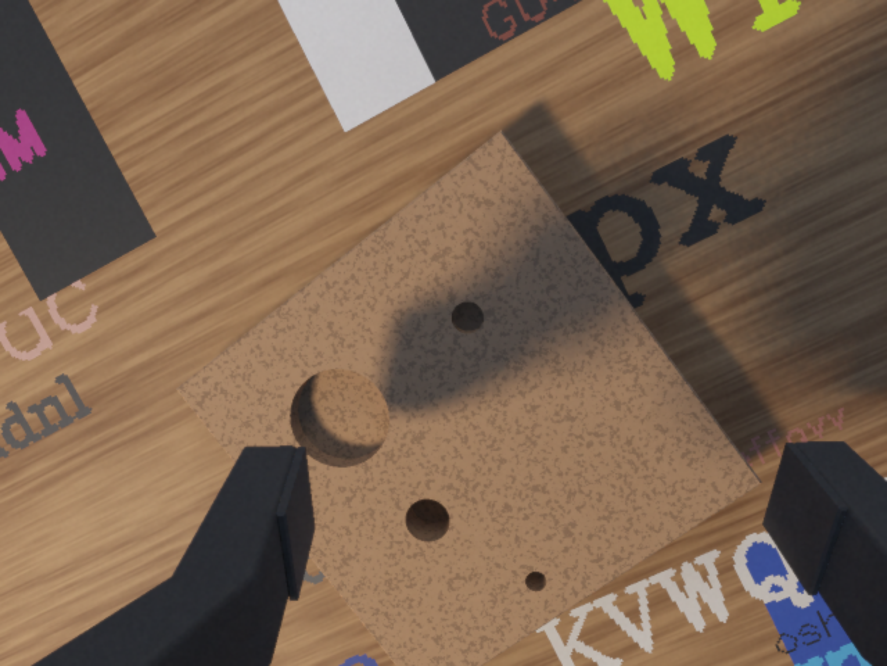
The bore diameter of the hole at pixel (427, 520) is 10 millimeters.
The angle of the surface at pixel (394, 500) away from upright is 90°.
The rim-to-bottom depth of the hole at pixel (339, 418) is 6 millimeters.
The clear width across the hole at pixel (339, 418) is 22 millimeters.
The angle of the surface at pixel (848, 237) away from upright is 90°.
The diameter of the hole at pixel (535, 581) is 5 millimeters.
